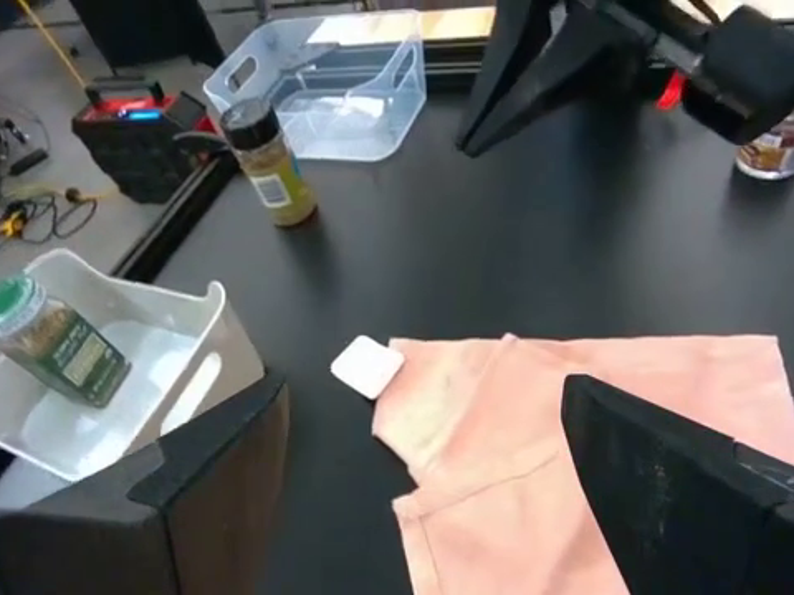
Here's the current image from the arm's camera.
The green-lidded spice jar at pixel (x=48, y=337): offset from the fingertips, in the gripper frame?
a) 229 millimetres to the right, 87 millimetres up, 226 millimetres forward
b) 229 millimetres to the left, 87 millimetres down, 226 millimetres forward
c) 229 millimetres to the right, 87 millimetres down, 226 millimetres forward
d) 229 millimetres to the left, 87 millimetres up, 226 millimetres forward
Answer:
b
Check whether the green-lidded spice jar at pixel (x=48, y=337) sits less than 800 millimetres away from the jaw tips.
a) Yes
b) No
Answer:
a
